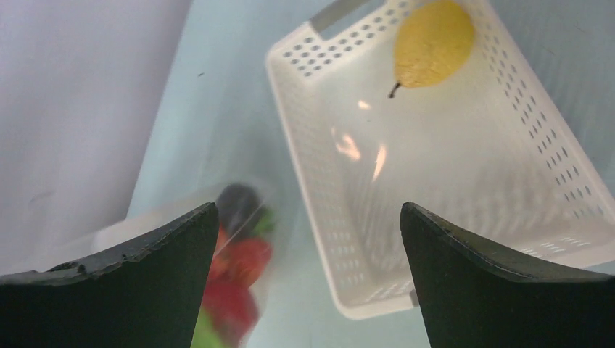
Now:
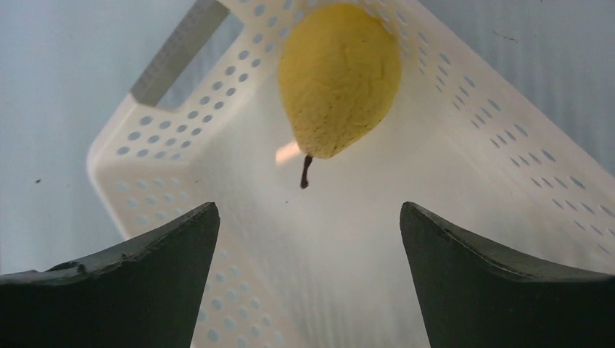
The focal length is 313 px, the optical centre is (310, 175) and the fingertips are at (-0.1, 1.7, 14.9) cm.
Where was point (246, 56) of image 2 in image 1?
[378, 22]
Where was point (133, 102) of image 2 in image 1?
[308, 26]
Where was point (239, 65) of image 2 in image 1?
[372, 26]
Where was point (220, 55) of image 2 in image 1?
[365, 15]
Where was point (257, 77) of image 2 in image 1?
[379, 38]
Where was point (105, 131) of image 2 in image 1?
[285, 39]
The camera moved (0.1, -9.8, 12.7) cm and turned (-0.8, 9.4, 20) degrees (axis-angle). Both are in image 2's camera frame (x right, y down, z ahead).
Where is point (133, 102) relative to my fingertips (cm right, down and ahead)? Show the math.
Same point in image 1: (308, 26)
Lens distortion: small
With the camera's turn undone = (308, 26) rotated by (0.8, -9.4, -20) degrees = (203, 35)
Shift in x = 203 - 133 = 70 px
Pixels from centre = 203 - 310 = -107 px
Depth = (focal length * move right - pixels from centre * move ahead) / shift = (313 * 0.1 - (-107) * 12.7) / 70 = (31.3 - (-1358.9)) / 70 = 1390.2 / 70 = 19.9 cm
Right of the camera = (x - centre x) * depth / focal length = (133 - 310) * 19.9 / 313 = -11.3 cm
Down from the camera = (y - centre y) * depth / focal length = (102 - 175) * 19.9 / 313 = -4.6 cm
Offset = (right, down, depth) - fingertips = (-11.3, -4.6, 19.9) - (-0.1, 1.7, 14.9) = (-11.2, -6.3, 5.0) cm
Between the fingers? no
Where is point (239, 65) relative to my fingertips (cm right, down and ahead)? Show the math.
Same point in image 1: (372, 26)
Lens distortion: small
With the camera's turn undone = (372, 26) rotated by (0.8, -9.4, -20) degrees = (266, 18)
Shift in y = 18 - 65 = -47 px
Pixels from centre = 18 - 175 = -157 px
Depth = (focal length * move down - pixels from centre * move ahead) / shift = (313 * (-9.8) - (-157) * 12.7) / (-47) = (-3067.4 - (-1993.9)) / (-47) = -1073.5 / (-47) = 22.8 cm
Right of the camera = (x - centre x) * depth / focal length = (239 - 310) * 22.8 / 313 = -5.2 cm
Down from the camera = (y - centre y) * depth / focal length = (65 - 175) * 22.8 / 313 = -8.0 cm
Offset = (right, down, depth) - fingertips = (-5.2, -8.0, 22.8) - (-0.1, 1.7, 14.9) = (-5.1, -9.7, 7.9) cm
Between the fingers? no
